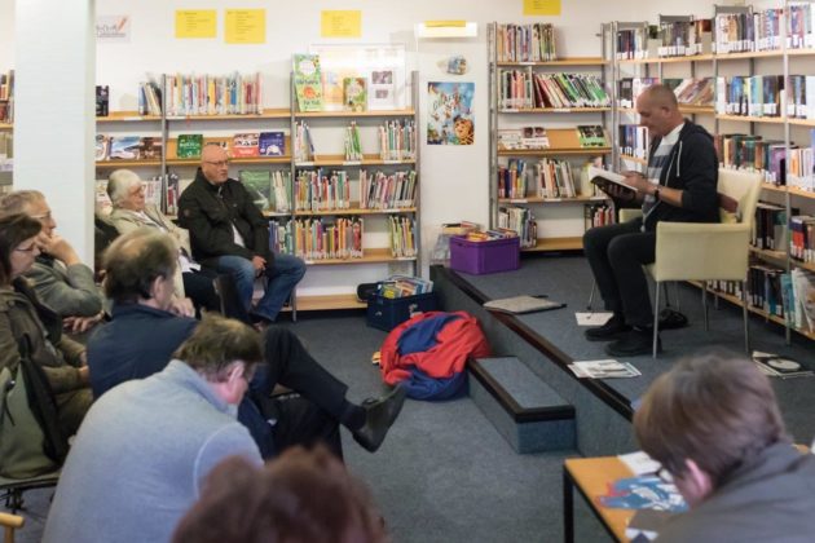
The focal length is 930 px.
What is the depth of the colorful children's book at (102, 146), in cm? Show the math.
Edge pixels: (102, 134), (102, 161)
Actual size ≈ 19.9 cm
Size in the image = 161 - 134 = 27 px
Distance = focal length · actual size / size in the image = 930 · 19.9 / 27 = 685.4 cm
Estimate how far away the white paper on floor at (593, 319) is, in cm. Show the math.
Edge pixels: (574, 315), (613, 315)
Actual size ≈ 22.8 cm
Size in the image = 613 - 574 = 39 px
Distance = focal length · actual size / size in the image = 930 · 22.8 / 39 = 543.7 cm
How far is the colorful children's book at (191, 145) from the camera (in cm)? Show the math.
Edge pixels: (176, 145), (203, 145)
Actual size ≈ 20.1 cm
Size in the image = 203 - 176 = 27 px
Distance = focal length · actual size / size in the image = 930 · 20.1 / 27 = 692.3 cm
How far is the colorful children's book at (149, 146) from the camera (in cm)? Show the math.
Edge pixels: (139, 148), (162, 148)
Actual size ≈ 17.7 cm
Size in the image = 162 - 139 = 23 px
Distance = focal length · actual size / size in the image = 930 · 17.7 / 23 = 715.7 cm
